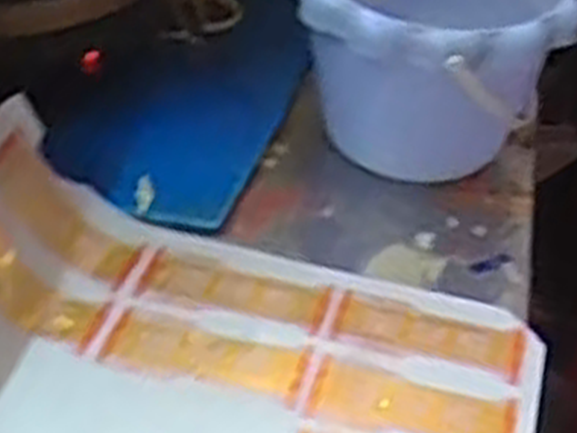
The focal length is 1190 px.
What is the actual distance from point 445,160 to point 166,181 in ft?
0.499

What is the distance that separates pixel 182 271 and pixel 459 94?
162 mm

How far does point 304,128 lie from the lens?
26.78 inches

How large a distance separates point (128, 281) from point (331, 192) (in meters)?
0.134

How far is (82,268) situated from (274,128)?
149 mm

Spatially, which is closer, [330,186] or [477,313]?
[477,313]

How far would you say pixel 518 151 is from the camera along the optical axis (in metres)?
0.691

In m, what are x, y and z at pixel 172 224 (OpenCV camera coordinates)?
(-0.058, 0.004, 0.612)

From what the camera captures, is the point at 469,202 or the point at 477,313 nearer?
the point at 477,313

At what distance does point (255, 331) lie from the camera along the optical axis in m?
0.560

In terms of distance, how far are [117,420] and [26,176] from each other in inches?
5.03

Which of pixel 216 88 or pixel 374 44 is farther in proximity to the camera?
pixel 216 88

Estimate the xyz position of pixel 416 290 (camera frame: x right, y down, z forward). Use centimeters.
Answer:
(6.4, 3.7, 59.1)

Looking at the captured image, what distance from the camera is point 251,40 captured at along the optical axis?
29.17 inches

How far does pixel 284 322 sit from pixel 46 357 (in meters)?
0.109

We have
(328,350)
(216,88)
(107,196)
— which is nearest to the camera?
(328,350)

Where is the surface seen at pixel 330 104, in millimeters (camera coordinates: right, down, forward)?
(23, -62, 660)

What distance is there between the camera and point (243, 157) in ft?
2.171

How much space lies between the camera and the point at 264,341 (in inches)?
21.86

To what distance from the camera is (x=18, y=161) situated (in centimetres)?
56.4

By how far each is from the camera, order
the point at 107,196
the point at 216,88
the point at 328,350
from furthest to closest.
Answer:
the point at 216,88 > the point at 107,196 > the point at 328,350

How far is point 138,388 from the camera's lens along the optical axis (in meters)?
0.532

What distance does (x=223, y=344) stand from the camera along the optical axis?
55.2 centimetres
